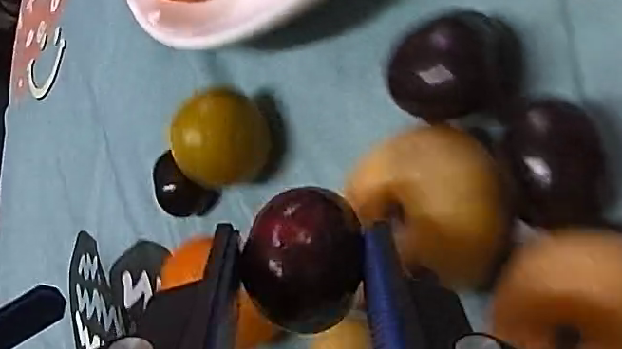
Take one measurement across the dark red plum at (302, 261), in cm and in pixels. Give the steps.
Actual size ≈ 3.0 cm
Edges: (276, 324), (333, 191)
Size in pixels = √((333 - 276)² + (324 - 191)²) = 145 px
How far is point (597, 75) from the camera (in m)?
0.133
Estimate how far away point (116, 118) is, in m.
0.323
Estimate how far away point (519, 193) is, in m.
0.123
